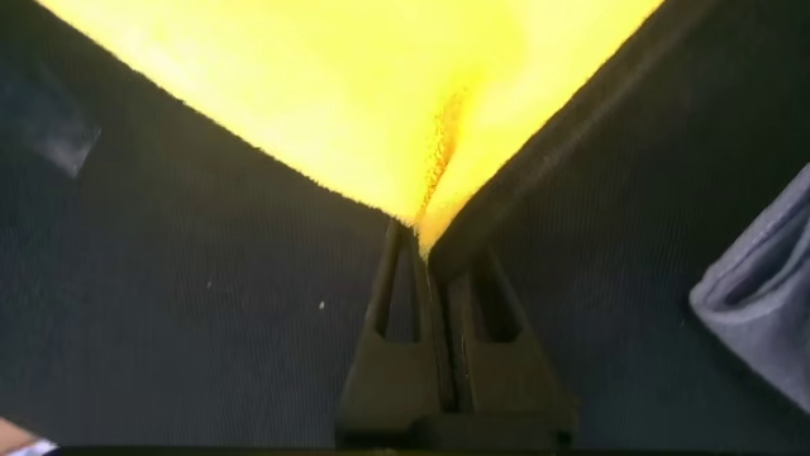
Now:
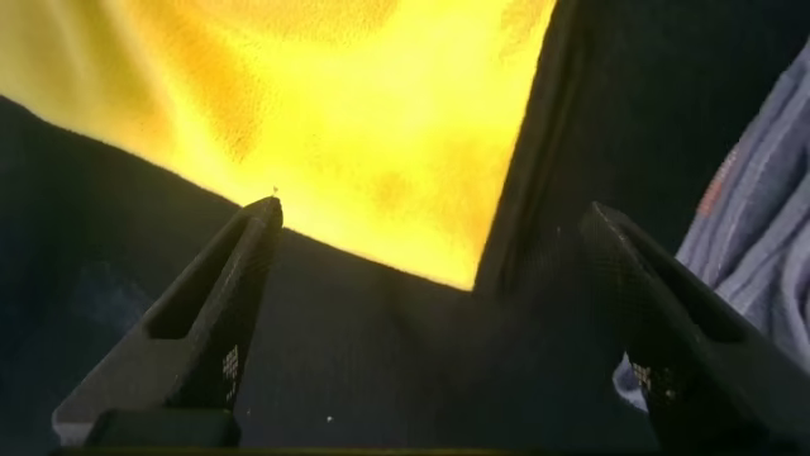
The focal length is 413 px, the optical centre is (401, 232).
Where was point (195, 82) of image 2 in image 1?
out of view
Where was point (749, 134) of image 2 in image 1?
out of view
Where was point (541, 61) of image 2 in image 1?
out of view
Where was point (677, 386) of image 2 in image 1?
on the gripper
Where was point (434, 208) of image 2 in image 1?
[533, 39]
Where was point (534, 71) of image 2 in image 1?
out of view
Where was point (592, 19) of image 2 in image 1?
out of view
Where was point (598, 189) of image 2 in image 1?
[751, 56]
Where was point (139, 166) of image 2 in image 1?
out of view
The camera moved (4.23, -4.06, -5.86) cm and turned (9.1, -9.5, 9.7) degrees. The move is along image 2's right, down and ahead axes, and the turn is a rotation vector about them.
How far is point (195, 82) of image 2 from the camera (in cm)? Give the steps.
Same point in image 1: out of view, so can't triangulate
Depth ≈ 20.5 cm
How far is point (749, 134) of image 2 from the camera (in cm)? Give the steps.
Same point in image 1: out of view, so can't triangulate
Depth ≈ 16.6 cm
